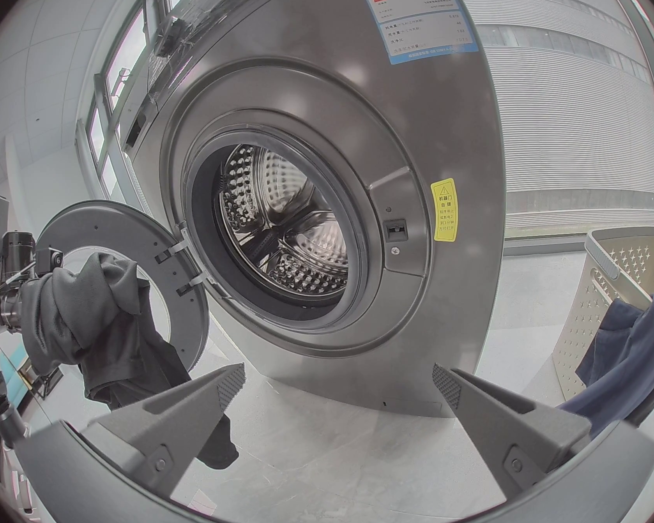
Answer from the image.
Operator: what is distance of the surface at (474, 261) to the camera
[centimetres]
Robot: 16.3 cm
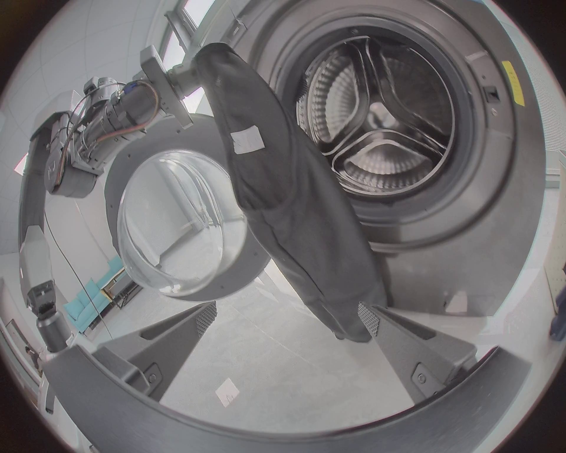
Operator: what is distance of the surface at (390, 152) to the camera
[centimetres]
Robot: 38.7 cm
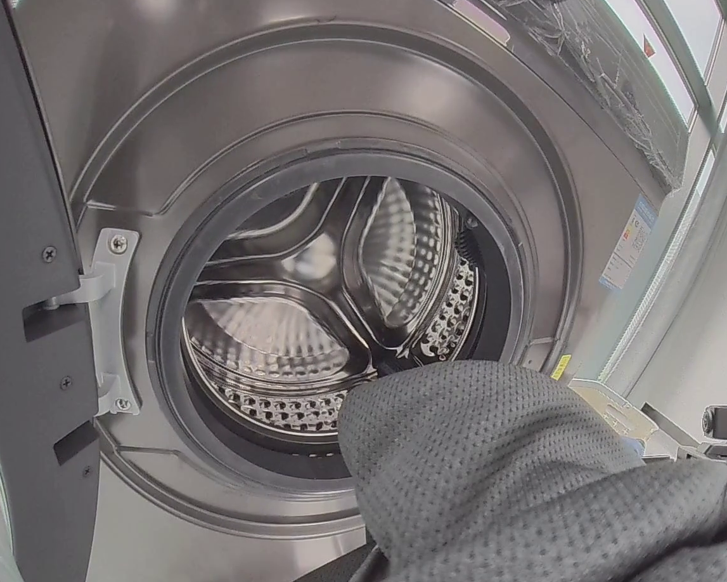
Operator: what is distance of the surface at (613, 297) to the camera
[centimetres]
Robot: 32.9 cm
